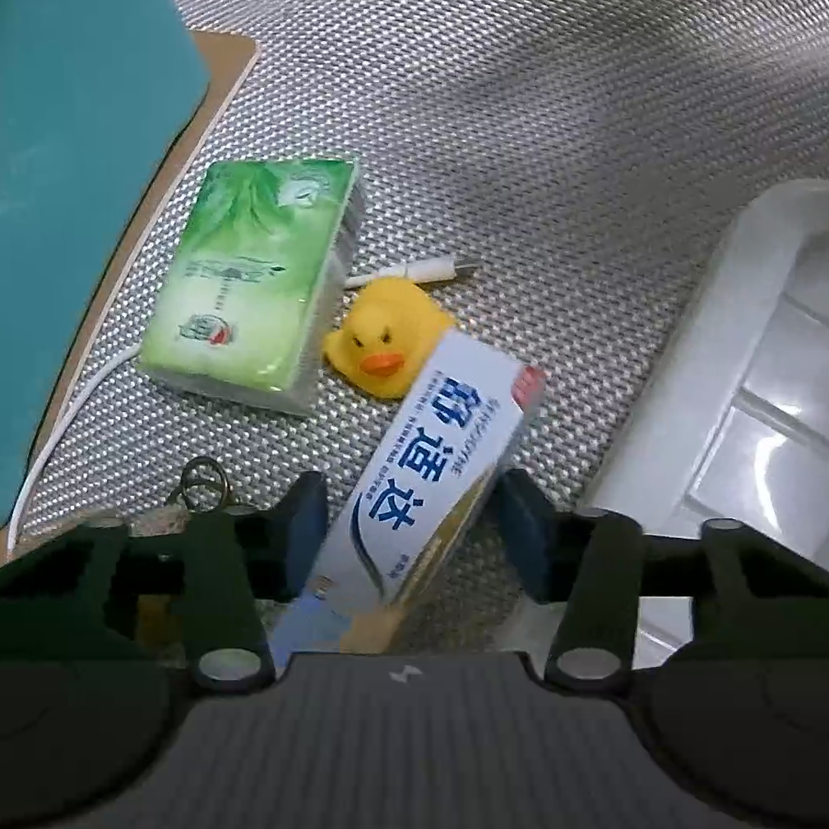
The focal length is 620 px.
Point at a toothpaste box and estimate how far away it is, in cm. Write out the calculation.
Location: (466, 410)
Edge pixels: (355, 487), (454, 544)
Apparent size = √((454 − 355)² + (544 − 487)²) = 114 px
Physical size ≈ 2.6 cm
Distance from the camera = focal length × physical size ÷ apparent size = 620 × 2.6 ÷ 114 = 14.1 cm
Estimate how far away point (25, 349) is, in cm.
18.5
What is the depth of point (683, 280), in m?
0.176
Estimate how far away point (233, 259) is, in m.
0.177
